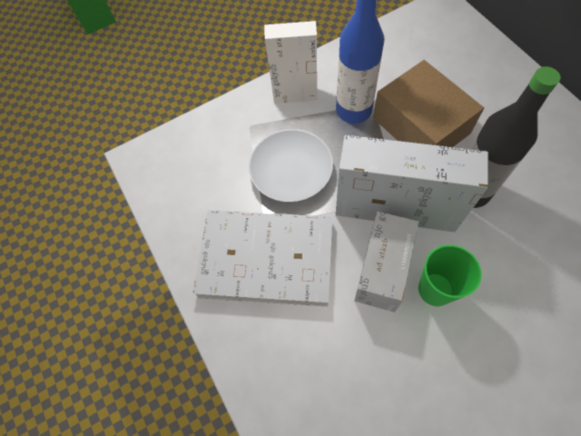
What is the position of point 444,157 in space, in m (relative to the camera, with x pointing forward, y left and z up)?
(0.657, -0.232, 0.091)

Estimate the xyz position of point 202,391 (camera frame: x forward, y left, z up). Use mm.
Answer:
(1364, 274, -543)

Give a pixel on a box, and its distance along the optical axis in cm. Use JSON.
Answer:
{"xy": [292, 61], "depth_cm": 82.4}

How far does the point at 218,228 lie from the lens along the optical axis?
2.575ft

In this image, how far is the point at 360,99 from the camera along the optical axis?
82.9cm

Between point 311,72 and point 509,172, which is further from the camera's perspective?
point 311,72

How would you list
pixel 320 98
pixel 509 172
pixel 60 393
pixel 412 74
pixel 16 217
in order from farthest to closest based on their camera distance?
1. pixel 16 217
2. pixel 60 393
3. pixel 320 98
4. pixel 412 74
5. pixel 509 172

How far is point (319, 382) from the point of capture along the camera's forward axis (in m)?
0.695

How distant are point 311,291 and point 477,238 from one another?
1.030ft

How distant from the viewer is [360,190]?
2.325ft

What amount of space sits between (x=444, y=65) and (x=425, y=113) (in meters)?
0.223

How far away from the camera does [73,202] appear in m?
1.676

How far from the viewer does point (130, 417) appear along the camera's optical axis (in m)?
1.345

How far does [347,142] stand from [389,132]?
0.234m

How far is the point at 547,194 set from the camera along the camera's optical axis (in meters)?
0.807

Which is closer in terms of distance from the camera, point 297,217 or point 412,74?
point 297,217

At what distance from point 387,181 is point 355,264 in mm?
177

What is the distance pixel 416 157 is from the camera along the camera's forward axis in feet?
2.166

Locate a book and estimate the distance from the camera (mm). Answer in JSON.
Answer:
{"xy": [265, 258], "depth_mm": 756}
